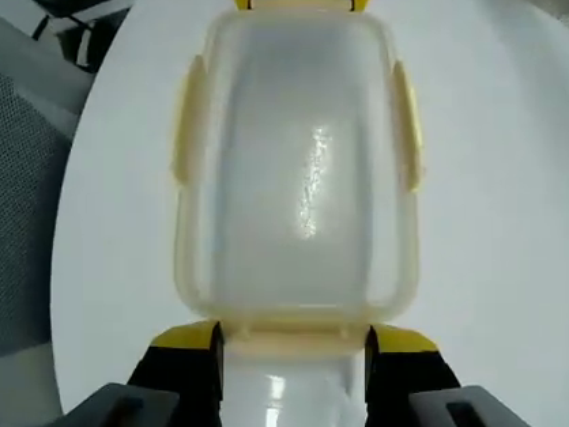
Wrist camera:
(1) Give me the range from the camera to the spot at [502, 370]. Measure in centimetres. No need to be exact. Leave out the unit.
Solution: 18
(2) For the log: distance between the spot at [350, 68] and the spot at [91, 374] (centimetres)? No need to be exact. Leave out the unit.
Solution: 36
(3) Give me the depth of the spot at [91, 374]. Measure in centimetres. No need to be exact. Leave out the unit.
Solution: 19
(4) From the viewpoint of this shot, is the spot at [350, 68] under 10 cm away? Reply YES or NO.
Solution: NO
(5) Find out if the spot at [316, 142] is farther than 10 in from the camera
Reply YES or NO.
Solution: NO
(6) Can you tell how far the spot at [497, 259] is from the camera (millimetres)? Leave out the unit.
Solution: 201
